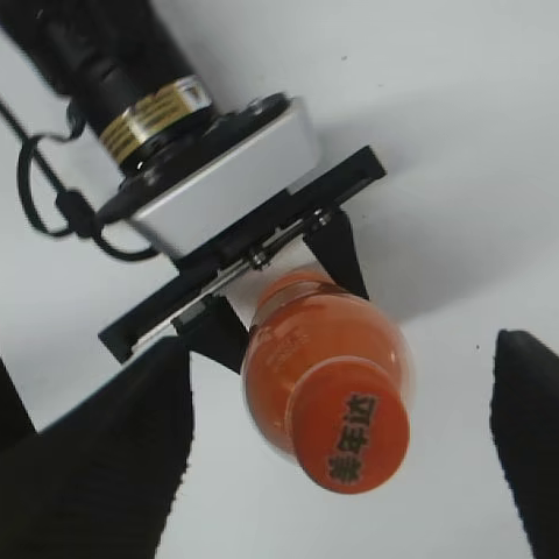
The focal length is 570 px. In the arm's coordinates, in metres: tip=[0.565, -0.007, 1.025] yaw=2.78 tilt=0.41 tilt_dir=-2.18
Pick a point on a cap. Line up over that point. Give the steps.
Cap: pixel (351, 425)
Going straight down, the gripper lands at: (340, 363)
Error right in the picture ~ 0.002 m
Error up in the picture ~ -0.013 m
Picture right, in the arm's axes = (cos(yaw), sin(yaw)) = (cos(2.78), sin(2.78)) = (-0.935, 0.354)
Picture up, in the arm's axes = (-sin(yaw), cos(yaw)) = (-0.354, -0.935)
Move = error right * picture right + error up * picture up = 0.002 * (-0.935, 0.354) + (-0.013) * (-0.354, -0.935) = (0.003, 0.013) m
Target = tip + move = (0.565, -0.007) + (0.003, 0.013) = (0.568, 0.006) m
Distance to move = sqrt(0.003**2 + 0.013**2) = 0.013 m
Lined up before moving (within 0.02 m)? 0.013 < 0.02, so yes
